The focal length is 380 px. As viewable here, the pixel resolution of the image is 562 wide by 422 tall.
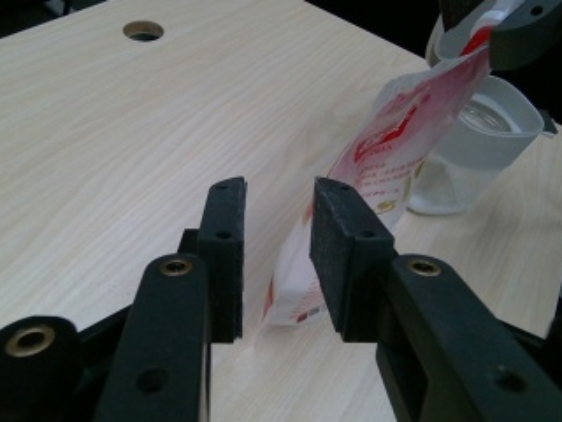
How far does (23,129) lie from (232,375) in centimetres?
28.3

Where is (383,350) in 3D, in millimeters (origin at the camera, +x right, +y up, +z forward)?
(21, -29, 79)

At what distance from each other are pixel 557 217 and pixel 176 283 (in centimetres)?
44.2

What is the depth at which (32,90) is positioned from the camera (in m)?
0.36

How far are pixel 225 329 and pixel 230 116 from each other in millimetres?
333

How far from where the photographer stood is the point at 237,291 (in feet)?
0.28

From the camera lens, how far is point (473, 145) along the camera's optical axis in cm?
29.9

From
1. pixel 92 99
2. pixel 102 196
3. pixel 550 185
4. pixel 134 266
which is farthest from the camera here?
pixel 550 185

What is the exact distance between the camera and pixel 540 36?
12.5 centimetres

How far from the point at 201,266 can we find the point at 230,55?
1.433 feet

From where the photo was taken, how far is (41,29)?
0.42 meters

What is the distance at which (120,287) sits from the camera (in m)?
0.26

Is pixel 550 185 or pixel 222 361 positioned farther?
pixel 550 185

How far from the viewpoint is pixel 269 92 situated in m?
0.43

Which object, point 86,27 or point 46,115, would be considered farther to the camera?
point 86,27

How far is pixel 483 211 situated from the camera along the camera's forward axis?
382 millimetres

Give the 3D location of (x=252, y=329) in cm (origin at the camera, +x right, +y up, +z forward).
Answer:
(-2.1, -8.2, 26.4)
